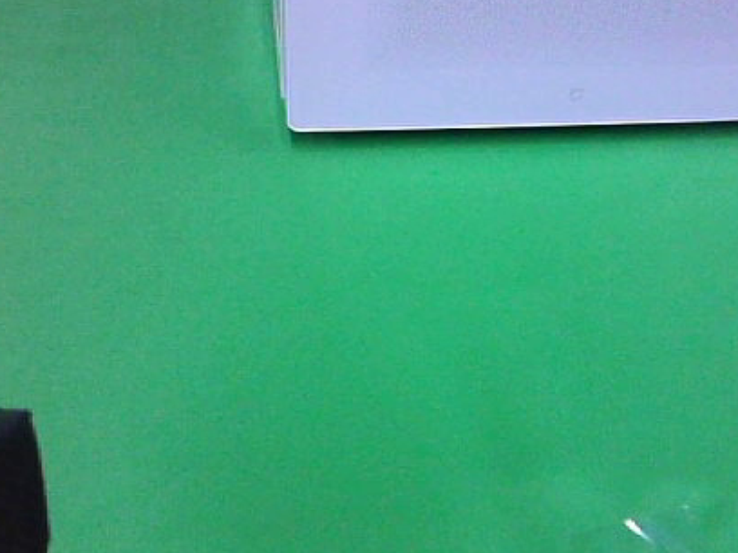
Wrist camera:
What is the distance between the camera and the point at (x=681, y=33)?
Roughly 50.2 centimetres from the viewpoint.

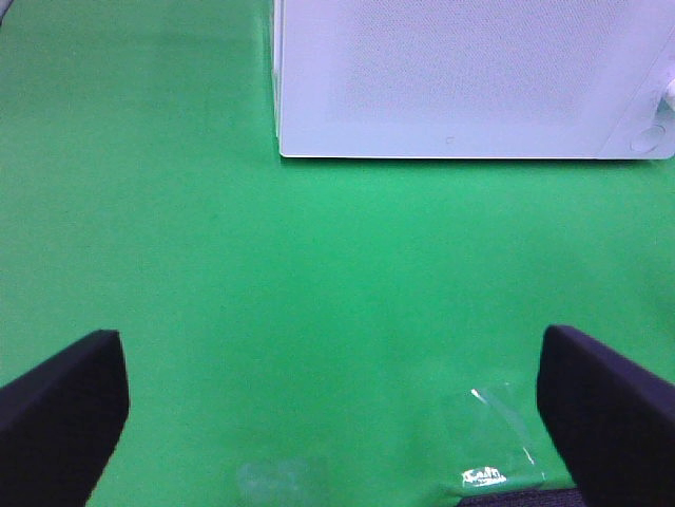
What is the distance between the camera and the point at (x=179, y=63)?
Roughly 58.8 centimetres from the viewpoint.

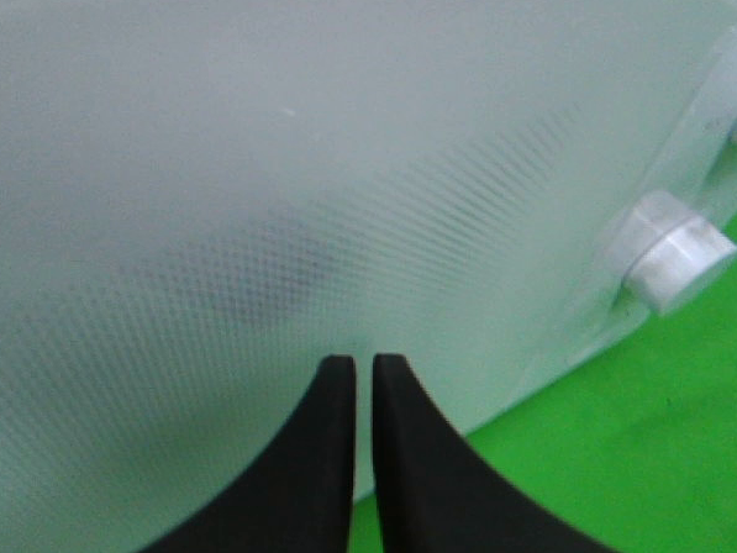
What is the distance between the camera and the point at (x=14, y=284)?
Roughly 8.8 centimetres from the viewpoint.

